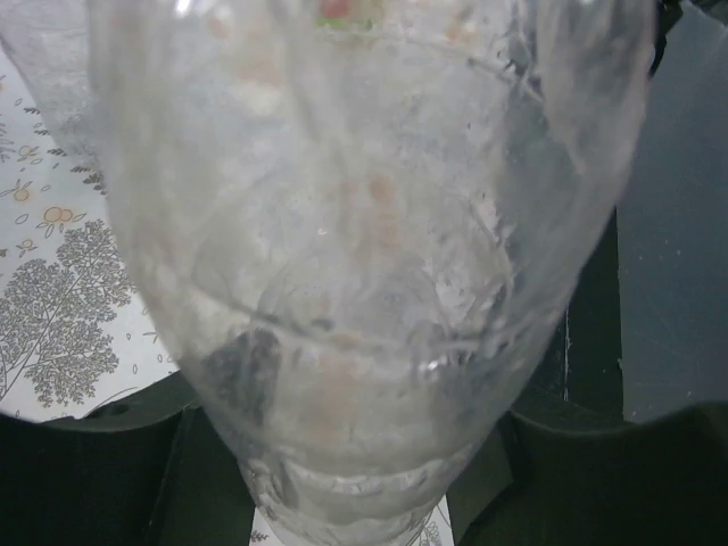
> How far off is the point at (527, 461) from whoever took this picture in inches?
2.6 inches
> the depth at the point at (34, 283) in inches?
10.9 inches
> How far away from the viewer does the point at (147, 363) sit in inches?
11.0 inches
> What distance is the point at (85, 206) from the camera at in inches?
11.8 inches
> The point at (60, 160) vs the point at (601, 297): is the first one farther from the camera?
nope
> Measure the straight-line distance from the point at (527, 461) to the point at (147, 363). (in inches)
10.5 inches
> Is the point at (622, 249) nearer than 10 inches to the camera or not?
nope
